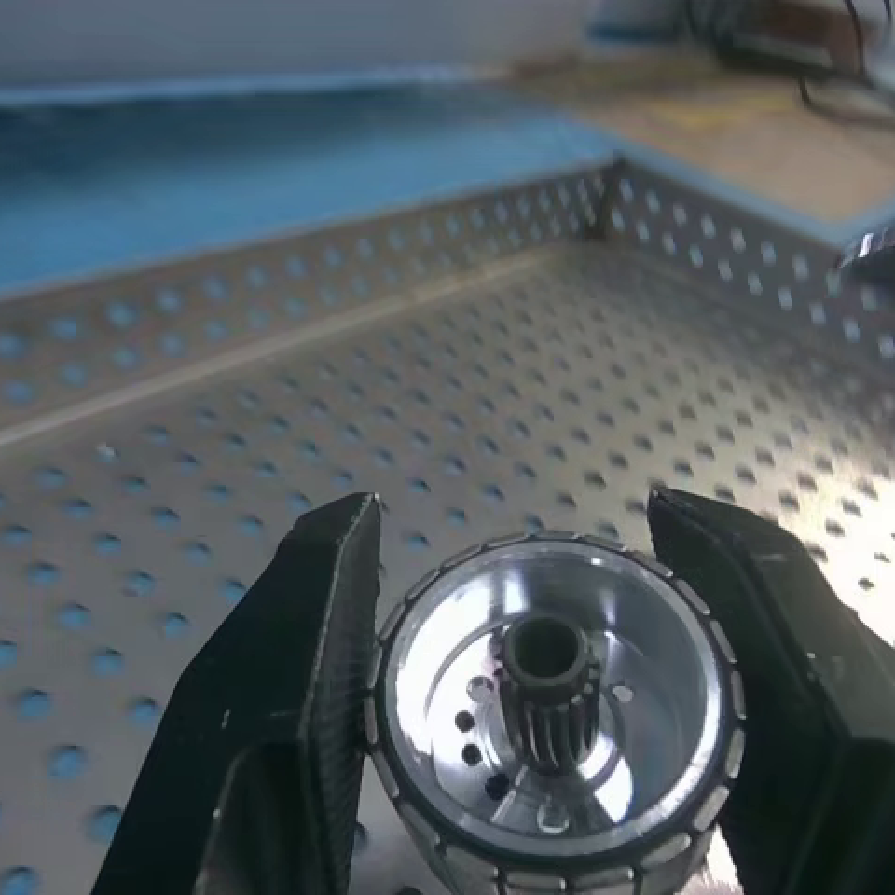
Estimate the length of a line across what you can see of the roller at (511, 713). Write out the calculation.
Physical size: about 3.7 cm
Edge pixels: (368, 713), (743, 713)
Size in pixels = 743 - 368 = 375 px
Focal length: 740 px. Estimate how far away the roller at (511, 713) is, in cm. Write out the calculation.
Depth = focal length * physical size / size in pixels = 740 * 3.7 / 375 = 7.3 cm
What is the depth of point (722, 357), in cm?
29.0
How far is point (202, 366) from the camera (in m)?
0.231
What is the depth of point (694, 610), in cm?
7.6
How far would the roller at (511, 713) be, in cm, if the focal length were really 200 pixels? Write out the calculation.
Depth = focal length * physical size / size in pixels = 200 * 3.7 / 375 = 2.0 cm
